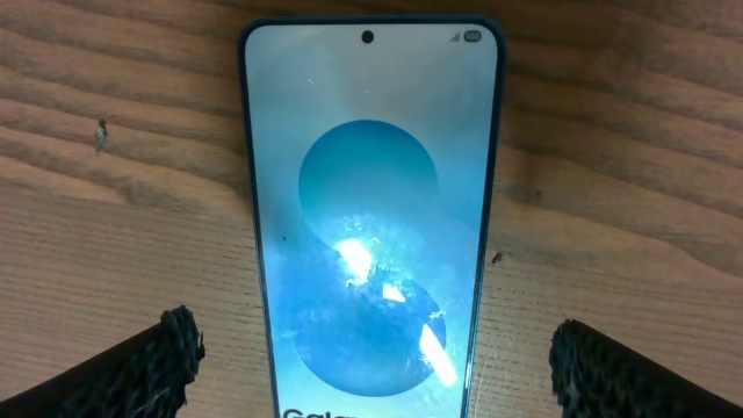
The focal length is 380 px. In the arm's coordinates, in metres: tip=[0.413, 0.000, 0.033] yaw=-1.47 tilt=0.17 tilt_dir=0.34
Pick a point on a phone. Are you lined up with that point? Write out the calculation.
Phone: pixel (373, 91)
Going straight down, the gripper lands at: (375, 283)
Error right in the image ≈ -0.001 m
Error up in the image ≈ 0.060 m
Image right, in the arm's axes = (cos(yaw), sin(yaw)) = (cos(-1.47), sin(-1.47)) = (0.101, -0.995)
Image up, in the arm's axes = (-sin(yaw), cos(yaw)) = (0.995, 0.101)
Move = error right * image right + error up * image up = -0.001 * (0.101, -0.995) + 0.060 * (0.995, 0.101) = (0.060, 0.007) m
Target = tip + move = (0.413, 0.000) + (0.060, 0.007) = (0.473, 0.007) m
Distance to move = sqrt(0.060^2 + 0.007^2) = 0.060 m
Lined up (within 0.02 m)? 0.060 >= 0.02, so no
